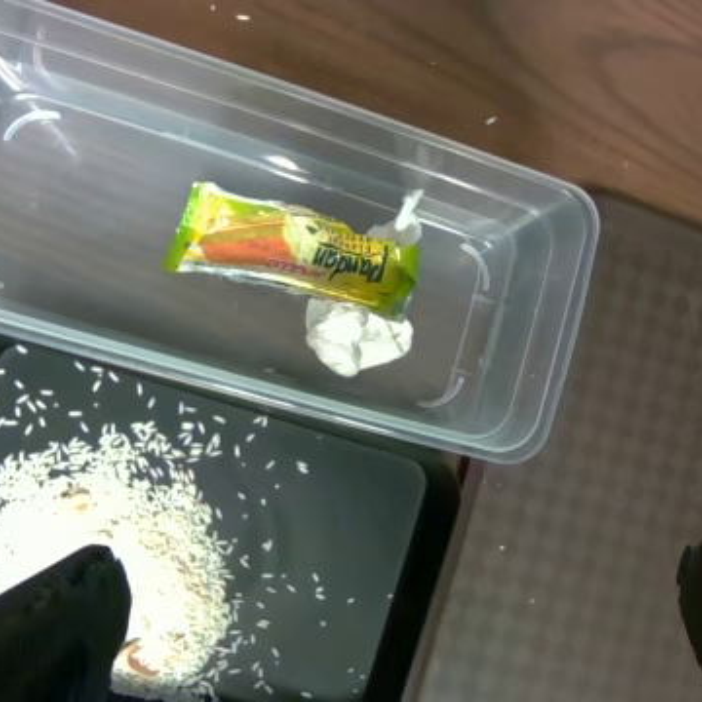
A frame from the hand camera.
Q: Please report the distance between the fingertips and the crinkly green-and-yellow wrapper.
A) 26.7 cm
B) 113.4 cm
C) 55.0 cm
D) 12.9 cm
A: A
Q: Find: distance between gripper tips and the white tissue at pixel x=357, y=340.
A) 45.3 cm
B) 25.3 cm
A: B
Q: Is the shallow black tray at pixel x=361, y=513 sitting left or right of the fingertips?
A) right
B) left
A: B
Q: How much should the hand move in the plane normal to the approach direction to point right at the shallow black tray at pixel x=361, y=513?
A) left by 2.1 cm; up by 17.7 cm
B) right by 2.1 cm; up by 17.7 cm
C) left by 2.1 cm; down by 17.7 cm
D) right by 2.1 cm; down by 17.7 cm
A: C
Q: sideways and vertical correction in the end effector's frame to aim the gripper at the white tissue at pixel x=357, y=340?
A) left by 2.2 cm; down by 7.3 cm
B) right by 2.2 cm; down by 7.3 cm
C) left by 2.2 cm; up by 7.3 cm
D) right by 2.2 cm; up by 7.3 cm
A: A
